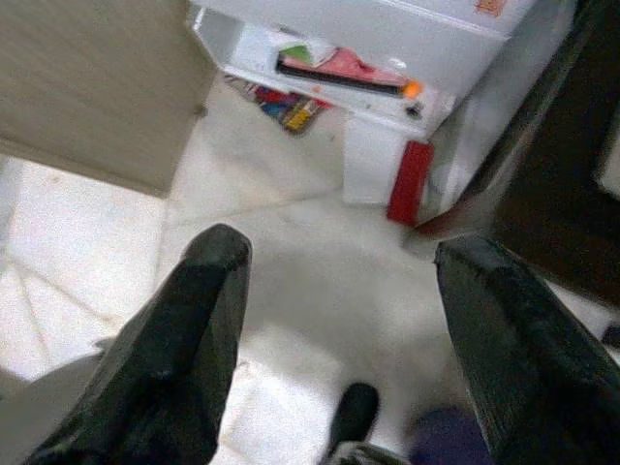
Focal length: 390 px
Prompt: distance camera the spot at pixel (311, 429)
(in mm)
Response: 657 millimeters

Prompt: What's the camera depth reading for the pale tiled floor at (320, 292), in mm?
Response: 671 millimeters

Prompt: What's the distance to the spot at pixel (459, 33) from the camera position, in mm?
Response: 360 millimeters

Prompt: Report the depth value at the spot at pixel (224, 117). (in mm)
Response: 696 millimeters

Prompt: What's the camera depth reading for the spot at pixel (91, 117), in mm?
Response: 483 millimeters

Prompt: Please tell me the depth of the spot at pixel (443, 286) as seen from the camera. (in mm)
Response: 102 millimeters

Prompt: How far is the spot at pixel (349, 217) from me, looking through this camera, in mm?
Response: 673 millimeters

